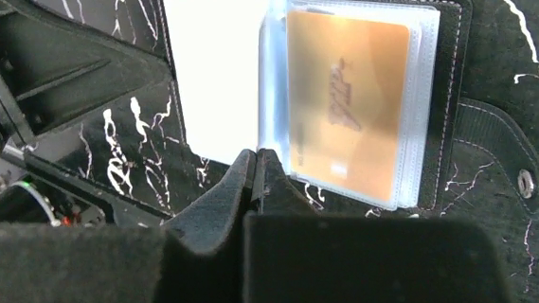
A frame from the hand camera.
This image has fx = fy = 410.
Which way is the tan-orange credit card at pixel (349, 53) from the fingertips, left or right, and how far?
3.9cm right
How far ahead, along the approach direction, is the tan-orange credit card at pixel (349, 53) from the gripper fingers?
5.1cm
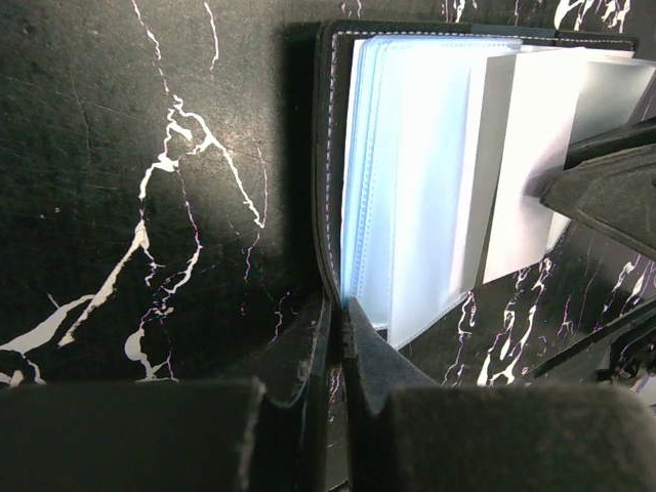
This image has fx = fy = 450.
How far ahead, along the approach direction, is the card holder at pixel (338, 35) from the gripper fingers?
2.3cm
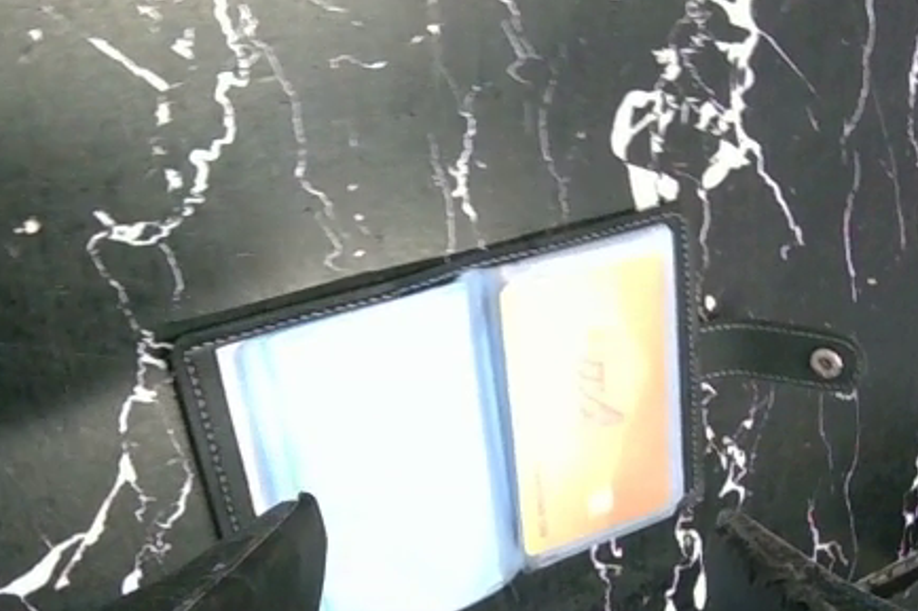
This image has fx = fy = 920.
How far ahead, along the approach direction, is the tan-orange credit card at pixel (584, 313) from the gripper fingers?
10.6cm
